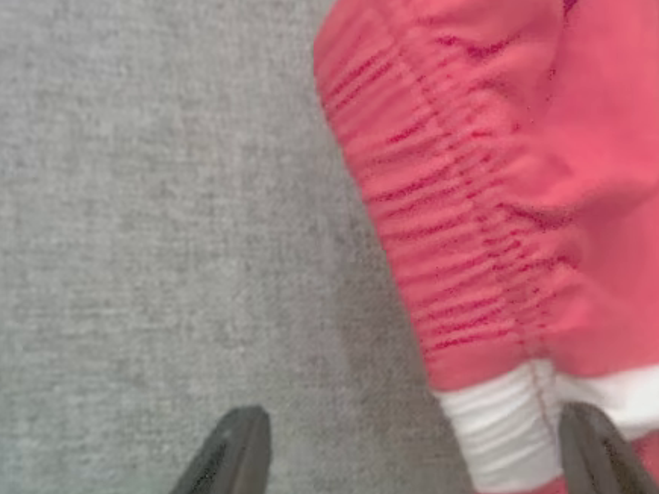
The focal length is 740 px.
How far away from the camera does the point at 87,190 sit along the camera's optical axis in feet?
0.414

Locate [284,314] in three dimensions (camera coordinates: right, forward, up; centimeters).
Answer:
(-0.8, 12.7, -1.2)

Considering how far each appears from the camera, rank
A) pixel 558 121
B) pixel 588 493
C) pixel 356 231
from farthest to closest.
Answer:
pixel 356 231
pixel 558 121
pixel 588 493

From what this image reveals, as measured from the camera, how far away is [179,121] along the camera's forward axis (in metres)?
0.135

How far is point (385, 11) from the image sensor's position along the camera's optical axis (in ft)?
0.346

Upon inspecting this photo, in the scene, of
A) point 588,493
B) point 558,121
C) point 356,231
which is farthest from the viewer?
point 356,231

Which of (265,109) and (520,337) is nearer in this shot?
(520,337)

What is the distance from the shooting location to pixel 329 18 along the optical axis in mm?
113

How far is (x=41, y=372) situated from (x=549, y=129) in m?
0.083

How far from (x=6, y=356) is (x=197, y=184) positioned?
1.63 inches

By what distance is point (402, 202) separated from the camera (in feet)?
0.337

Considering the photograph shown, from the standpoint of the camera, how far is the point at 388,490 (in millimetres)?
121

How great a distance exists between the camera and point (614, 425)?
0.094 meters

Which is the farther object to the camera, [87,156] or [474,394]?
[87,156]

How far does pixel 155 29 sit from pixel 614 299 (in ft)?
0.303

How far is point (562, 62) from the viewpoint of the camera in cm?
11.5

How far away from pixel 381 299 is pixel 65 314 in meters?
0.052

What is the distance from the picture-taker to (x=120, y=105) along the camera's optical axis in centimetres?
13.4

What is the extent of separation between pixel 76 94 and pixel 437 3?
0.063 metres

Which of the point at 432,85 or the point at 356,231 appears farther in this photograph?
the point at 356,231

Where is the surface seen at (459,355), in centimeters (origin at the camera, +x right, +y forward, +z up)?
(1.8, 10.0, -1.5)

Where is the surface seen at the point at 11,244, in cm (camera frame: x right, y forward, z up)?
(-4.8, 12.0, 0.0)
